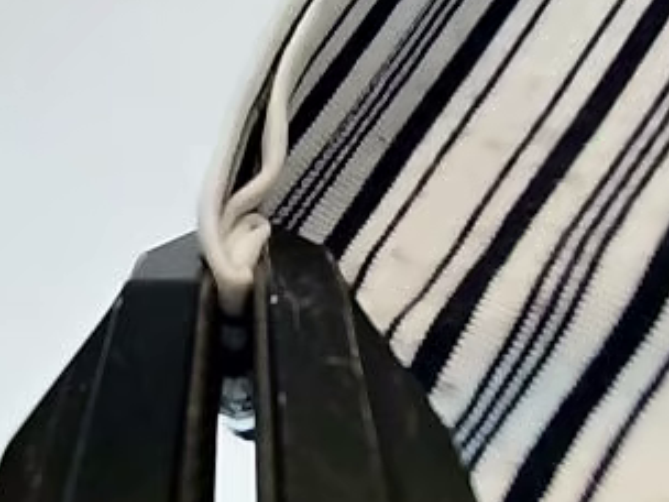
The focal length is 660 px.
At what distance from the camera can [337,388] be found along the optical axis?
0.211 ft

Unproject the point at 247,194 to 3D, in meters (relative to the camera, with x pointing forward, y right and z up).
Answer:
(0.090, -0.012, 0.008)

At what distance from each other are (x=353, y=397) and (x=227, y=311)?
22mm

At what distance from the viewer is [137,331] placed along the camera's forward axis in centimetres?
6.8

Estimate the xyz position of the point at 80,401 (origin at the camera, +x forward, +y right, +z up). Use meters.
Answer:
(0.061, -0.024, -0.014)

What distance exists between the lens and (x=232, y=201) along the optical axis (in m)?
0.09

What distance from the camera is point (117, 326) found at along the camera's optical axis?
0.07m

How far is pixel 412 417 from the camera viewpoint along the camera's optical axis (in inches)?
2.49

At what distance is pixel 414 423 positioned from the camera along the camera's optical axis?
63 millimetres

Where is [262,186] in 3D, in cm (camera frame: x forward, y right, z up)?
(9.1, -1.0, 0.9)

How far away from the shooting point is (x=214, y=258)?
0.08 m

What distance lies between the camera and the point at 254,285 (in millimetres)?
79

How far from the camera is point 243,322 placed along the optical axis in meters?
0.08
